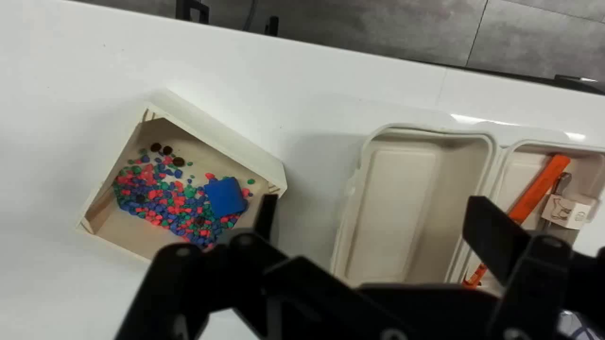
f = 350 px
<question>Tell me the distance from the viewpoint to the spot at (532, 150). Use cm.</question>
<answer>About 38.6cm</answer>
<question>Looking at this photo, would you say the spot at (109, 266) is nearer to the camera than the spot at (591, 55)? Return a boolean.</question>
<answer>True</answer>
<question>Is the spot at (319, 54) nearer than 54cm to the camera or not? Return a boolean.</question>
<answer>True</answer>
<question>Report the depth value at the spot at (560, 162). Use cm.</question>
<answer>About 39.8cm</answer>
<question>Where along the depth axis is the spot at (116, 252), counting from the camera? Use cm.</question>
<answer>About 37.6cm</answer>
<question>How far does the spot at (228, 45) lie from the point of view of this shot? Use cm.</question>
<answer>About 31.2cm</answer>
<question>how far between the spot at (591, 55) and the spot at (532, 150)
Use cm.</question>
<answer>About 105.7cm</answer>
